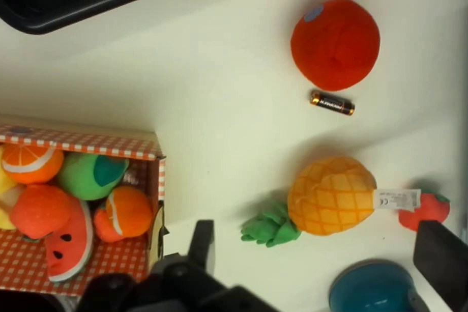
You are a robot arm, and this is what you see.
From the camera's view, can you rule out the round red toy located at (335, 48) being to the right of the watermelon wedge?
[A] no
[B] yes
[A] no
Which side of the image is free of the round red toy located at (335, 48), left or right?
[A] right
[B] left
[B] left
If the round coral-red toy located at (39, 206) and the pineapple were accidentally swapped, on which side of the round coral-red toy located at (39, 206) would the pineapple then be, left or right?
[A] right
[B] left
[B] left
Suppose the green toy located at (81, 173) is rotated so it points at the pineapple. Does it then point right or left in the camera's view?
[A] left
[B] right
[B] right
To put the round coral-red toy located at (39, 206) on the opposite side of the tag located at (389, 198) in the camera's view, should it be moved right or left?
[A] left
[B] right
[B] right
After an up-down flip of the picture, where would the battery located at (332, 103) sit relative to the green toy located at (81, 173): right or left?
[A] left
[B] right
[B] right
